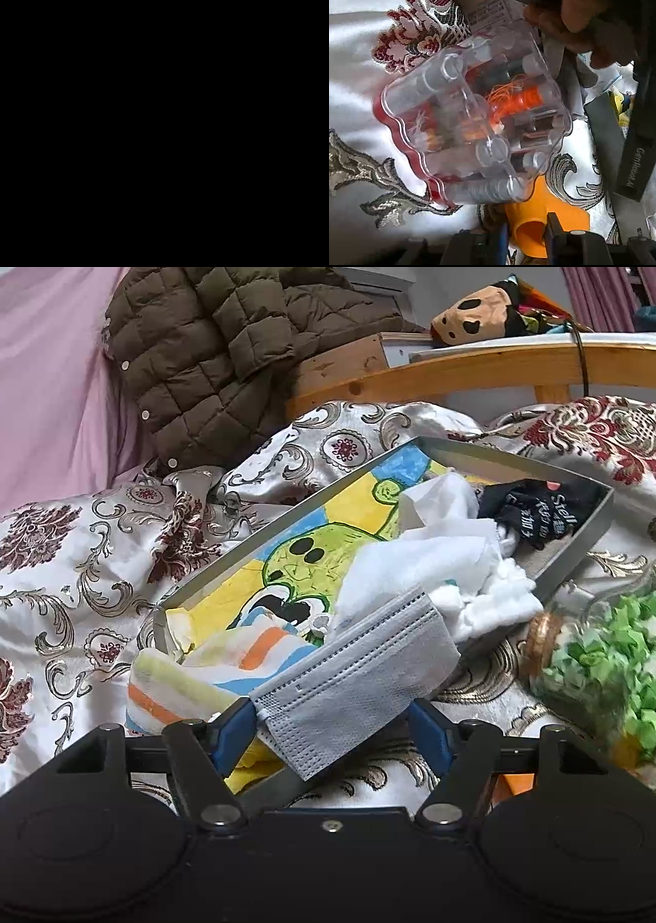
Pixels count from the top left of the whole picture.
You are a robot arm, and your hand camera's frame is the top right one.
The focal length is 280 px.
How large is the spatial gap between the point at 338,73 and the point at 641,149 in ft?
0.531

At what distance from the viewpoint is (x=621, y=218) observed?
0.826ft

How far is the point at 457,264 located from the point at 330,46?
118 millimetres

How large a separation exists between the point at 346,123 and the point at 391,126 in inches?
0.99

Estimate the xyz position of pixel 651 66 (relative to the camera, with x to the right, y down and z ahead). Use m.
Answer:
(0.069, -0.031, 0.107)

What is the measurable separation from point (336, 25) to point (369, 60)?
0.028 metres

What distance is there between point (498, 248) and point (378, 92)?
4.00 inches

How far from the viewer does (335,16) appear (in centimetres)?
12.2

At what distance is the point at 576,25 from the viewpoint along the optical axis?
0.463 ft

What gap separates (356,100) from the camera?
0.430 feet

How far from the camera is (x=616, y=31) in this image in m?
0.145

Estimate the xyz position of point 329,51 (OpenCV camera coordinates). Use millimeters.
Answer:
(-83, -42, 118)

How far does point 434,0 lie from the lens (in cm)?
18.6

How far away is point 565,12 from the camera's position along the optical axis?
139mm

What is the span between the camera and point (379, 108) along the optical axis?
141 mm

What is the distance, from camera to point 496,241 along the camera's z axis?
0.098m

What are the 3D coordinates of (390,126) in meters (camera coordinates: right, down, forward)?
(-0.055, -0.004, 0.143)
